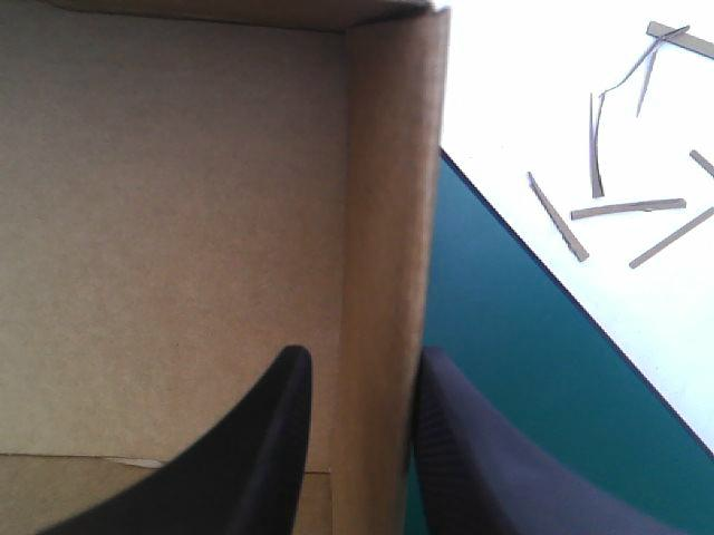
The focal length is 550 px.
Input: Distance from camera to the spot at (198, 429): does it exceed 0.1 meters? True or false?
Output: true
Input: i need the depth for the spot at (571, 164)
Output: roughly 0.268 meters
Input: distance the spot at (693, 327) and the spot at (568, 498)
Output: roughly 0.253 meters
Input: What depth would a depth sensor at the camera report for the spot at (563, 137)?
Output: roughly 0.267 meters
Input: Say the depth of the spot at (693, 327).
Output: roughly 0.277 meters
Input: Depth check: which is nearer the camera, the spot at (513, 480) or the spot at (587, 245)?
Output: the spot at (513, 480)
